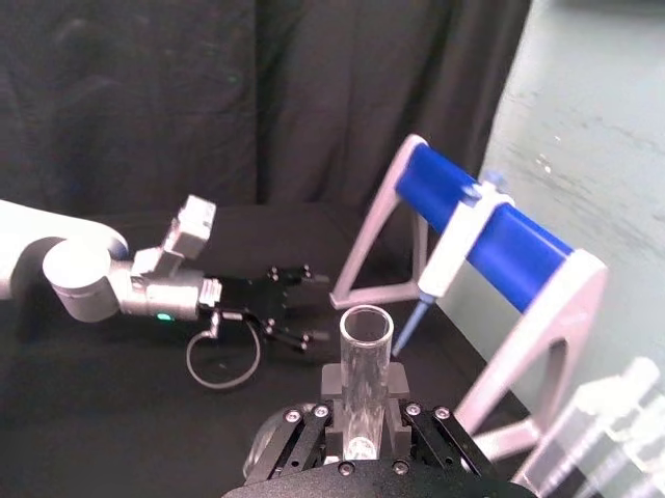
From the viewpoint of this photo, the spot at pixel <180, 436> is 0.44 m away.
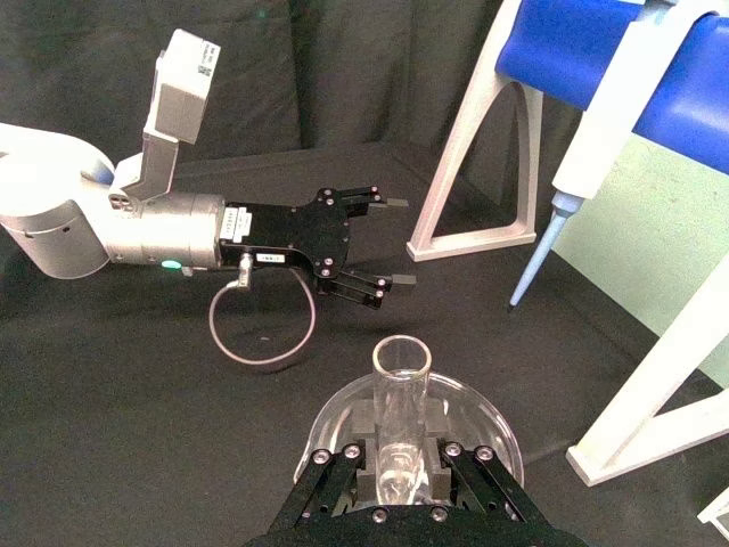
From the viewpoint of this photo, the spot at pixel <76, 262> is 0.33 m away.
